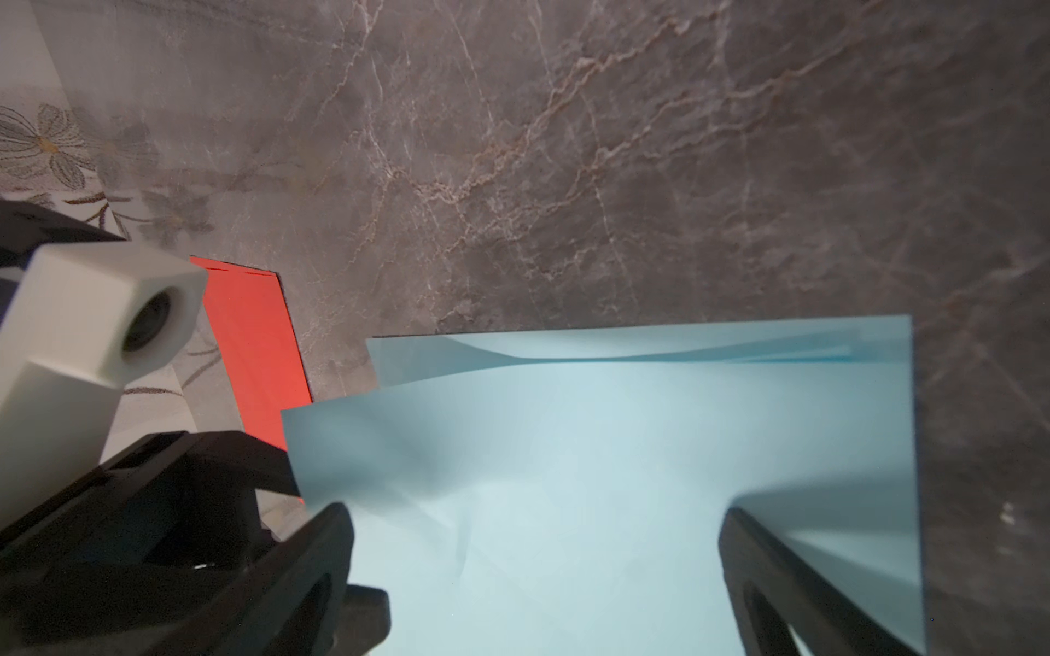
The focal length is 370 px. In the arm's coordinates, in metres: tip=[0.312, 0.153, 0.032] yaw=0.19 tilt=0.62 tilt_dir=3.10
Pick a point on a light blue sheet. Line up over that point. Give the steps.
Light blue sheet: at (537, 488)
Going straight down, the gripper lands at: (582, 467)
Offset right in the picture ≈ -0.016 m
Offset up in the picture ≈ -0.014 m
Picture right, in the arm's axes = (cos(yaw), sin(yaw)) = (cos(0.19), sin(0.19)) = (0.982, 0.189)
Picture up, in the arm's axes = (-sin(yaw), cos(yaw)) = (-0.189, 0.982)
Move = offset right × picture right + offset up × picture up = -0.016 × (0.982, 0.189) + (-0.014) × (-0.189, 0.982) = (-0.013, -0.017) m
Goal = tip + move = (0.312, 0.153) + (-0.013, -0.017) = (0.299, 0.136) m
Distance to move = √((-0.013)² + (-0.017)²) = 0.021 m
Lined up to begin with (within 0.02 m)? 0.021 ≥ 0.02, so no
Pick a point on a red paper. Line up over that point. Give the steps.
Red paper: at (246, 308)
Going straight down, the gripper lands at: (582, 467)
Offset right in the picture ≈ -0.280 m
Offset up in the picture ≈ -0.003 m
Picture right, in the arm's axes = (cos(yaw), sin(yaw)) = (cos(0.19), sin(0.19)) = (0.982, 0.189)
Picture up, in the arm's axes = (-sin(yaw), cos(yaw)) = (-0.189, 0.982)
Move = offset right × picture right + offset up × picture up = -0.280 × (0.982, 0.189) + (-0.003) × (-0.189, 0.982) = (-0.274, -0.056) m
Goal = tip + move = (0.312, 0.153) + (-0.274, -0.056) = (0.038, 0.097) m
Distance to move = √((-0.274)² + (-0.056)²) = 0.280 m
Lined up to begin with (within 0.02 m)? 0.280 ≥ 0.02, so no
